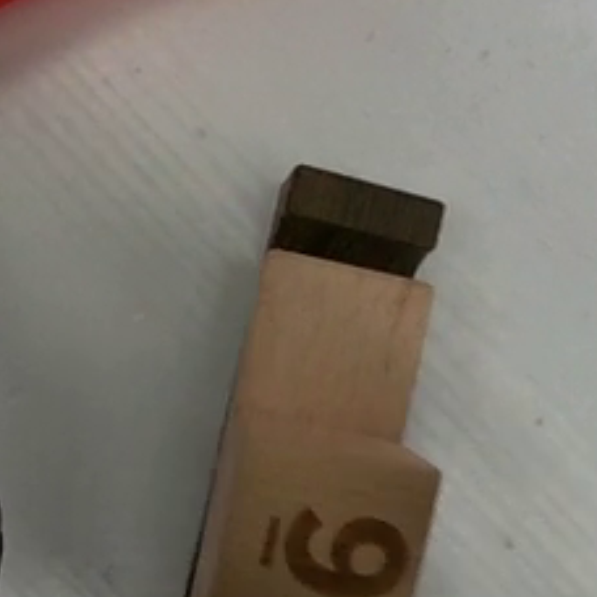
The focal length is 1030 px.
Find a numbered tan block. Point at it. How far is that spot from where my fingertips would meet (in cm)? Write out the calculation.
Where the fingertips would meet: pixel (312, 483), depth ~ 14.9 cm
Numbered tan block: pixel (315, 540), depth ~ 14.7 cm
Ahead = object depth - fingertip depth = 14.7 - 14.9 = -0.2 cm
Right of the fingertips ~ 0.0 cm
Down from the fingertips ~ 0.8 cm
Straight-line distance = sqrt(ahead**2 + right**2 + down**2) = sqrt((-0.2)**2 + 0.0**2 + 0.8**2) = 0.8 cm
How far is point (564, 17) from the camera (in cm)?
20.9
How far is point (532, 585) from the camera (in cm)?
21.9
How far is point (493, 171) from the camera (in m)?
0.209
